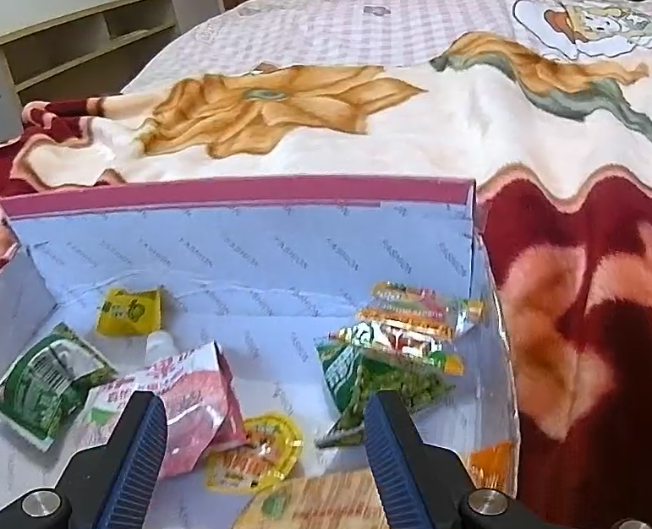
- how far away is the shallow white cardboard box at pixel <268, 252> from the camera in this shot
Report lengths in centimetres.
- It's 26.3 centimetres away.
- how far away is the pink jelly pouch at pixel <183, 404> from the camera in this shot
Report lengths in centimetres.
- It's 19.1 centimetres away.
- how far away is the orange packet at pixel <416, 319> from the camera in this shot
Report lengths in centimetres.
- It's 20.5 centimetres away.
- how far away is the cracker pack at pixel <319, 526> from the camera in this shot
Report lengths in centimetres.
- It's 15.4 centimetres away.
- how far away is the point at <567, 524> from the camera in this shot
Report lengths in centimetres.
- It's 14.9 centimetres away.
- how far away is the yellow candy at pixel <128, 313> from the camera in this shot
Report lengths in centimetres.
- It's 28.4 centimetres away.
